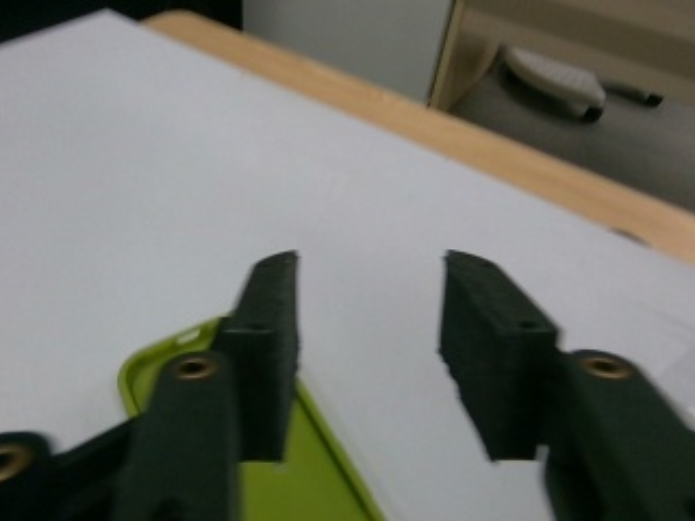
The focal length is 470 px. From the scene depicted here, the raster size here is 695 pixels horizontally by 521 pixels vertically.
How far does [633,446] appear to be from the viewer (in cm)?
5.3

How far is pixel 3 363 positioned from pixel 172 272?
93mm

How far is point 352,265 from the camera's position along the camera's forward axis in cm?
29.3

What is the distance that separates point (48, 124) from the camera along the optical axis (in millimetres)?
356

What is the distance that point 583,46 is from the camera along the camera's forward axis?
1216mm

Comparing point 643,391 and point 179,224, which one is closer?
point 643,391

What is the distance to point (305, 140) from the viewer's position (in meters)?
0.38

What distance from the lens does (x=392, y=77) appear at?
1532 millimetres

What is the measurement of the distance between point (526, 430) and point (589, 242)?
0.29 m

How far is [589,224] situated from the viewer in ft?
1.13

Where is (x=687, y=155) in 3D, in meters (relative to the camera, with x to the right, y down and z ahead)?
(1.179, -0.366, 1.669)

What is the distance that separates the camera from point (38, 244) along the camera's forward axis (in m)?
0.28

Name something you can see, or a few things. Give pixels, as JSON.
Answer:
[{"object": "case", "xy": [292, 461]}]

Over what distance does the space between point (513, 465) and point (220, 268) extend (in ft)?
0.61

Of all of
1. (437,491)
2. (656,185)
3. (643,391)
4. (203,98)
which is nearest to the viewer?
(643,391)

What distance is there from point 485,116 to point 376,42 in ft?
1.60

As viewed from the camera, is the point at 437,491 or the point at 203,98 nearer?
the point at 437,491

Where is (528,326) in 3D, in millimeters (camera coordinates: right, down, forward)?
(28, 10, 74)
